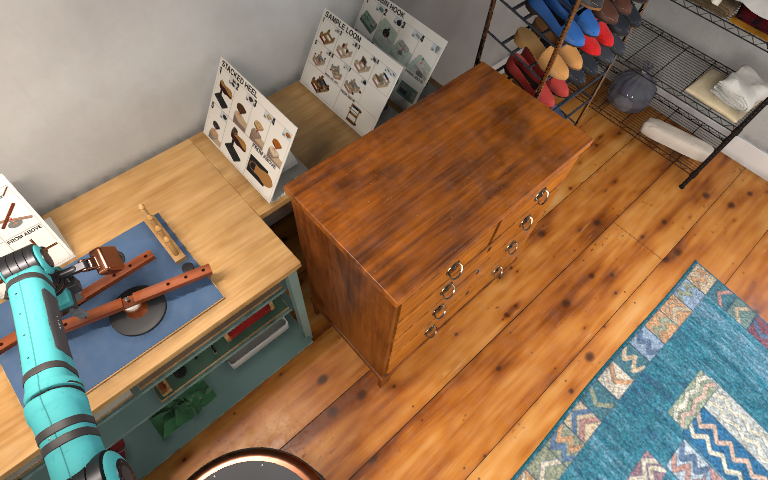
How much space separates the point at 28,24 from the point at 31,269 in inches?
24.95

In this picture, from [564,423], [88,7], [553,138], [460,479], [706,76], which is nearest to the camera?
[88,7]

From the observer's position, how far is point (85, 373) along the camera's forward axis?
1.246m

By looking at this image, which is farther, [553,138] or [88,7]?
[553,138]

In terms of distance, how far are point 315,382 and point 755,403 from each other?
2021mm

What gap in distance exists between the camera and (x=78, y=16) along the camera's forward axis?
1209mm

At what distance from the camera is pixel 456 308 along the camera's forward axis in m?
2.013

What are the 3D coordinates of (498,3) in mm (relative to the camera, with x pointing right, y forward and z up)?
(640, 2586, 1323)

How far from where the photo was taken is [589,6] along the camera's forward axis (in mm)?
1378

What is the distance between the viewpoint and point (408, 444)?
1.968m

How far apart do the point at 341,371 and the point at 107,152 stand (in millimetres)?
1284

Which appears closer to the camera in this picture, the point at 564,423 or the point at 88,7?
the point at 88,7

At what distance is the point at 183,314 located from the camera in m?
1.344

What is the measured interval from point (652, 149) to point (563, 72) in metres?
1.543

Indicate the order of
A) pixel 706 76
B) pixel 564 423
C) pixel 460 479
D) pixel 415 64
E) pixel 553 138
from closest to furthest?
pixel 553 138 → pixel 415 64 → pixel 460 479 → pixel 564 423 → pixel 706 76

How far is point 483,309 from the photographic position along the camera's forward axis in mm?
2301

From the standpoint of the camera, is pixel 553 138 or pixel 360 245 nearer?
pixel 360 245

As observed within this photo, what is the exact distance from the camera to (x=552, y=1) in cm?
150.9

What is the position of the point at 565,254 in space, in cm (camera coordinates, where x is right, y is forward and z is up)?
(97.7, 248.9, -7.8)

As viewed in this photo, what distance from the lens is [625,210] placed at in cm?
266.1

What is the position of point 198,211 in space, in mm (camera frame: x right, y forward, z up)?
(-618, 1540, 95)

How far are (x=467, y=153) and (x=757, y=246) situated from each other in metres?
2.147

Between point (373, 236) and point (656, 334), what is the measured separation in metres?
1.746
